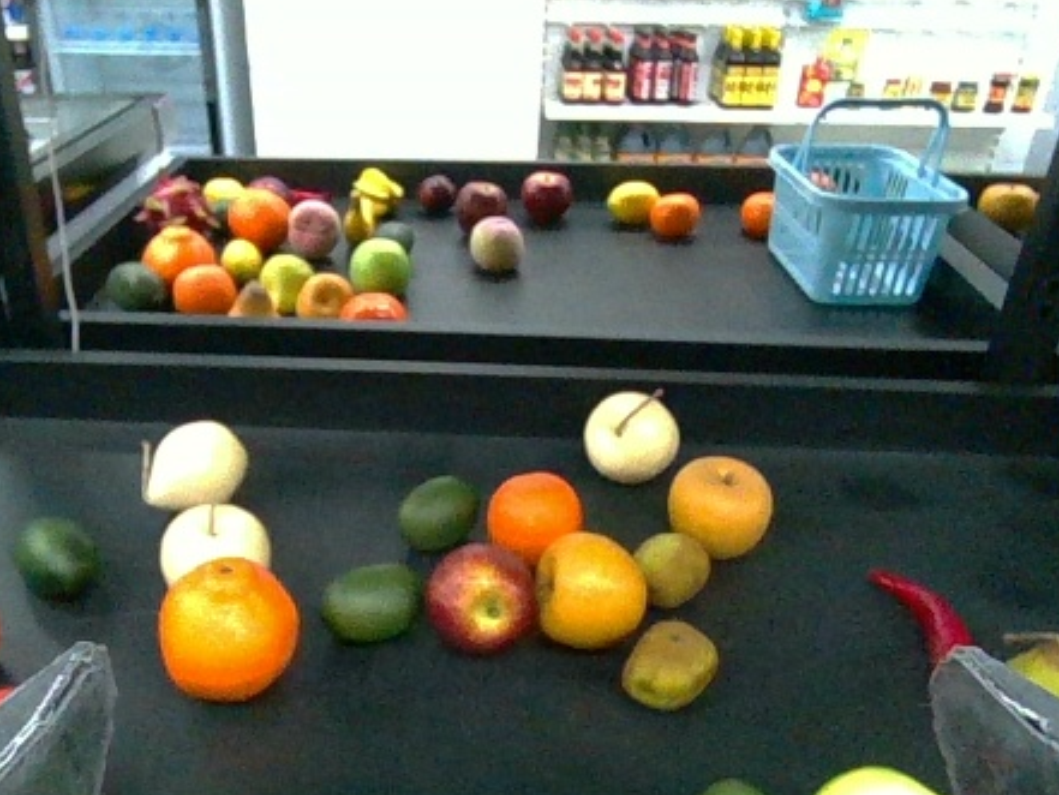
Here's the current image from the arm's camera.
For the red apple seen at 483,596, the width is 0.078 meters.
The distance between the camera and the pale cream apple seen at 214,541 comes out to 0.719 meters.
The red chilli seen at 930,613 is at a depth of 0.717 meters.
